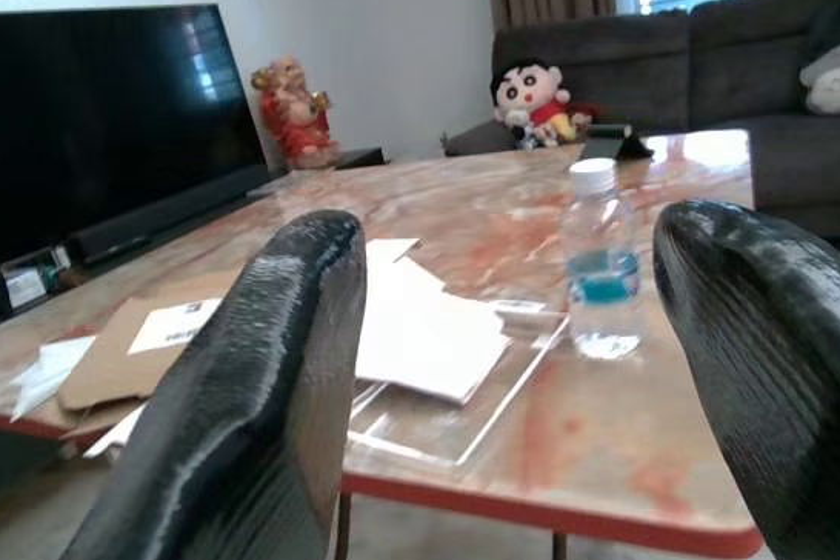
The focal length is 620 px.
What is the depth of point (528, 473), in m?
0.34
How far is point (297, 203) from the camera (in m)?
1.11
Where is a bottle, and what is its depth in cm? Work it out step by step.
Location: (597, 222)
Opposite edges: (591, 158), (610, 359)
Size in pixels = sqrt((610 - 591)^2 + (359 - 158)^2) = 202 px
Real size: about 13.8 cm
Distance = focal length * real size / size in pixels = 620 * 13.8 / 202 = 42.4 cm
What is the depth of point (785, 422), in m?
0.07
